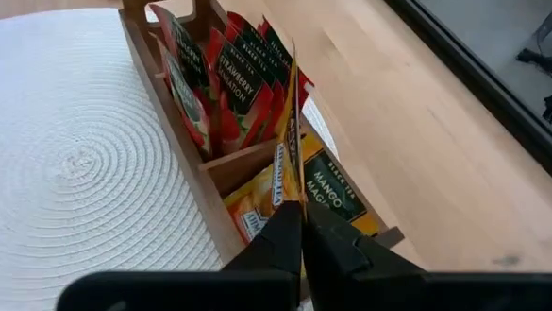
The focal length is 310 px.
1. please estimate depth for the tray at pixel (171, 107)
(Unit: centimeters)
18.8 cm from the camera.
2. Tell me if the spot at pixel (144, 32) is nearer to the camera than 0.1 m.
no
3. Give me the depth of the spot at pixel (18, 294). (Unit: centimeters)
About 15.8 cm.
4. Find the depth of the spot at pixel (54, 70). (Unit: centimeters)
I'd estimate 25.0 cm.
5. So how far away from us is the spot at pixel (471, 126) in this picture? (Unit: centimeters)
28.2 cm or so.
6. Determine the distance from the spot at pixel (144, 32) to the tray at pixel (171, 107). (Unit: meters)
Roughly 0.087 m.
